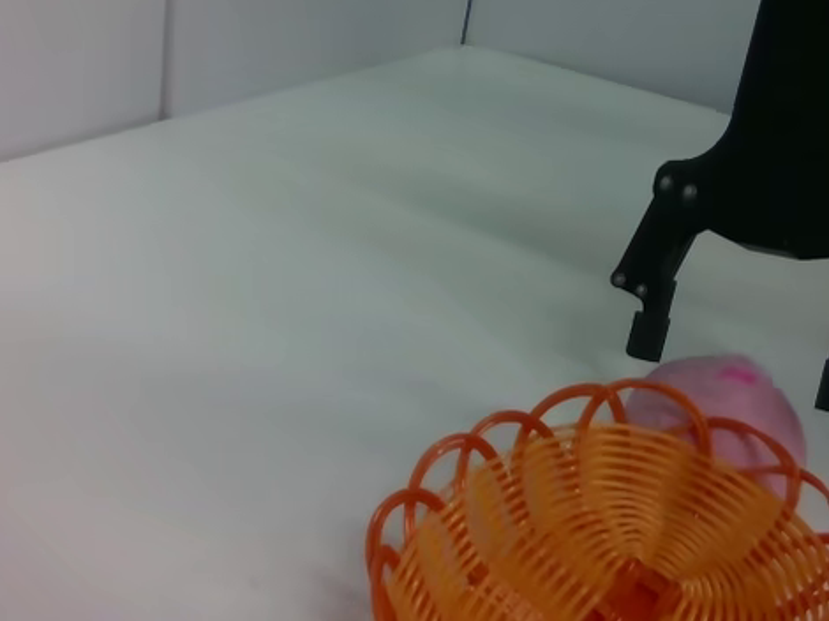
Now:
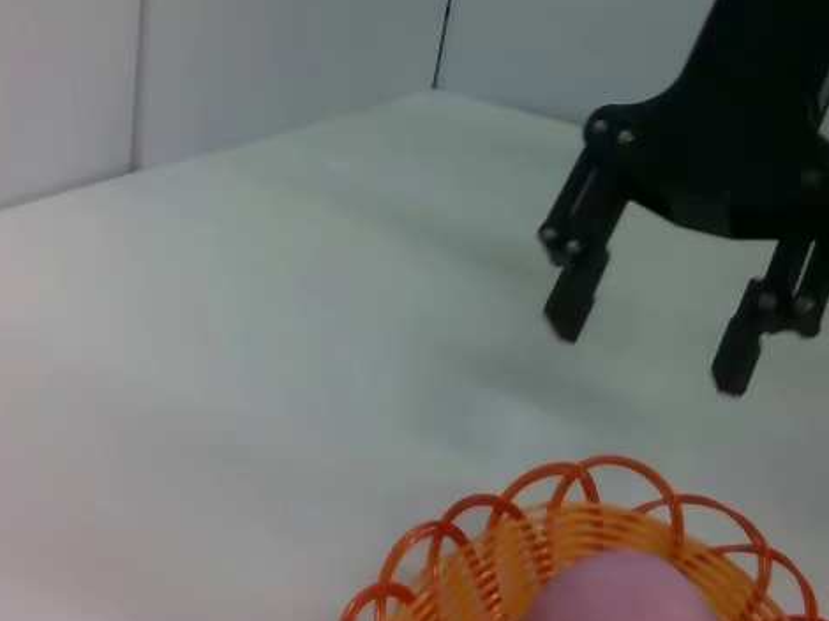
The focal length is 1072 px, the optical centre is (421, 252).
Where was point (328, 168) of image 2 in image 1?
[357, 118]
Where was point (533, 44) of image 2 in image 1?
out of view
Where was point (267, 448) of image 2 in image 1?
[296, 378]
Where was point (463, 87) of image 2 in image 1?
[492, 40]
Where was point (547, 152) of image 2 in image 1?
[576, 105]
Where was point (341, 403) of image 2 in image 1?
[370, 337]
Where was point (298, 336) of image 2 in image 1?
[327, 274]
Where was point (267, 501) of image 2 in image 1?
[297, 426]
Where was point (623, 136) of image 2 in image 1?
moved
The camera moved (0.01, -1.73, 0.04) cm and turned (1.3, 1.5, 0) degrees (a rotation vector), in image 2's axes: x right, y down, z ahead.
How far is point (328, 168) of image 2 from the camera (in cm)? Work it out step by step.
Match in image 1: (357, 118)
Lens distortion: small
Corrected for the turn = (357, 118) rotated by (-1.3, -1.5, 0) degrees = (329, 142)
Disparity in y = 142 − 168 = -26 px
Pixels from centre = 142 − 252 = -110 px
Depth = (focal length × move down − pixels from centre × move ahead) ÷ disparity = (1072 × (-1.73) − (-110) × 0.04) ÷ (-26) = (-1854.56 − (-4.4)) ÷ (-26) = -1850.16 ÷ (-26) = 71.2 cm
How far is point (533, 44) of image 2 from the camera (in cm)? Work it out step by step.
Match in image 1: out of view, so can't triangulate
Depth ≈ 91.3 cm
